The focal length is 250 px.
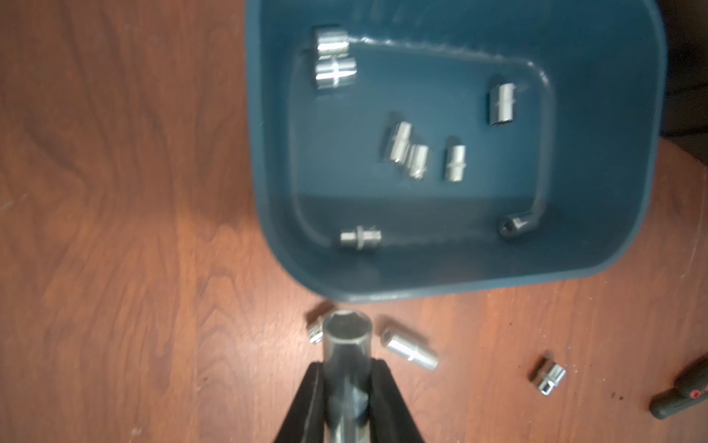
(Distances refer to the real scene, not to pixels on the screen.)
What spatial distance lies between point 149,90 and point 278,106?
0.08m

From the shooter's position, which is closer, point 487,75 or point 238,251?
point 238,251

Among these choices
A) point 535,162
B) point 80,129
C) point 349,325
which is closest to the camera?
point 349,325

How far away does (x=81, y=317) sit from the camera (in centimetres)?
15.5

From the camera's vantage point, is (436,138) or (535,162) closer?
(436,138)

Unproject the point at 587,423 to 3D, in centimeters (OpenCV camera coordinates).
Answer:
(26.4, 20.5, 27.3)

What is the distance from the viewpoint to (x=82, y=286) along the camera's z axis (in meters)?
0.15

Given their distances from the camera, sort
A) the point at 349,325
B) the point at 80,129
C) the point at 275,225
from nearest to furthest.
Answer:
1. the point at 349,325
2. the point at 275,225
3. the point at 80,129

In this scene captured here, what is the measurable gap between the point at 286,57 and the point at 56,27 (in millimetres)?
124

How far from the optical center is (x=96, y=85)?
0.471 ft

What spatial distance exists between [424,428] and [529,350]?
4.86 inches

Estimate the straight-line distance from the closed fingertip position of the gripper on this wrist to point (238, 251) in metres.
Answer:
0.11

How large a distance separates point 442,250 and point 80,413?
0.27 meters

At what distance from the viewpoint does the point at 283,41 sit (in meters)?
0.14

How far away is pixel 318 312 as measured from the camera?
0.623 feet

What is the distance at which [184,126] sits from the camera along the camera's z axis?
156 mm

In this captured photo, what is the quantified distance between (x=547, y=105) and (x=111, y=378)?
1.248ft

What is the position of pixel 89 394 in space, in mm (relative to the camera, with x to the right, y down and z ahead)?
(-172, 104, 162)

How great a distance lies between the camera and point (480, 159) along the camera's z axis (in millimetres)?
202

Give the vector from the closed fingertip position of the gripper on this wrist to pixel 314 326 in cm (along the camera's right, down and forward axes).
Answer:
(-2.5, 1.8, 8.3)

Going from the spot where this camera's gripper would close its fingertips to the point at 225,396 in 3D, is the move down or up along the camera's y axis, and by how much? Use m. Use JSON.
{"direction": "down", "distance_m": 0.067}

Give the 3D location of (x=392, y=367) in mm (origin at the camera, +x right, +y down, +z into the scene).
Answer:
(36, 113, 210)

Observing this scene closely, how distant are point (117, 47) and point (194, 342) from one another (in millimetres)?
178

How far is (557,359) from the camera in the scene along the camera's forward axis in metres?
0.25

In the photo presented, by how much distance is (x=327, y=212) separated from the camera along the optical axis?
17.8 cm

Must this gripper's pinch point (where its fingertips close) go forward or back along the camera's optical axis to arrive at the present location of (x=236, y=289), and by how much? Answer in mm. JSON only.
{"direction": "forward", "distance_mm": 80}
